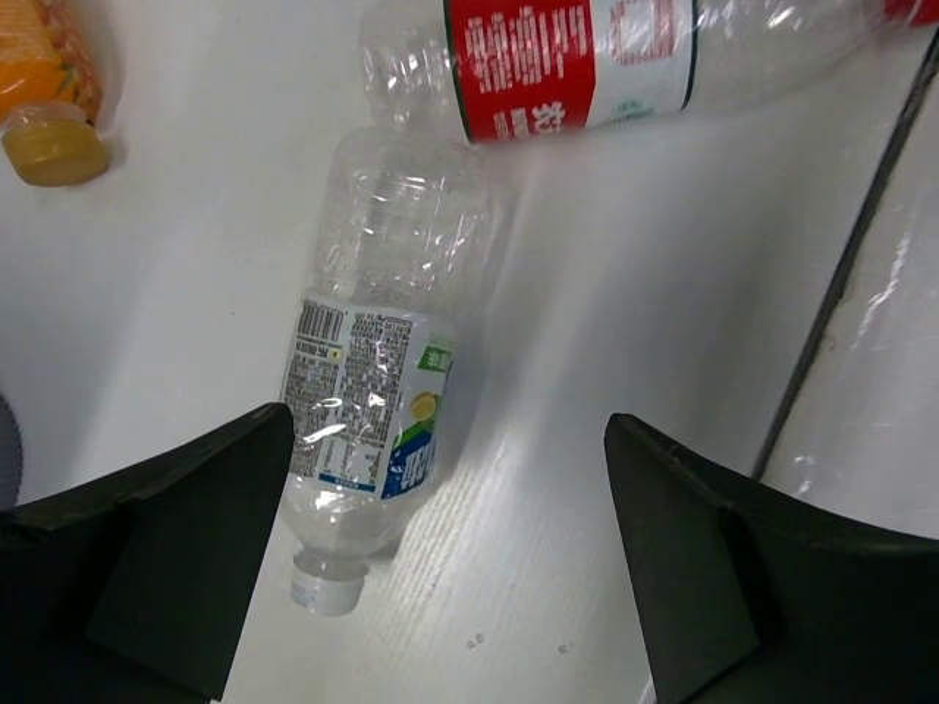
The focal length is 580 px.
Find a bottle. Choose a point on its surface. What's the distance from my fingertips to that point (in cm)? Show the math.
Where the fingertips would meet: pixel (445, 421), depth: about 14.9 cm
Bottle: pixel (405, 219), depth: about 27.8 cm
Ahead = object depth - fingertip depth = 27.8 - 14.9 = 12.9 cm
Right of the fingertips: about -2.5 cm
Down from the fingertips: about -8.3 cm
Straight-line distance = sqrt(ahead^2 + right^2 + down^2) = sqrt(12.9^2 + (-2.5)^2 + (-8.3)^2) = 15.5 cm
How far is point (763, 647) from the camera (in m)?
0.070
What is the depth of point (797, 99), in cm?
24.9
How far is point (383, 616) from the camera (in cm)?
27.5
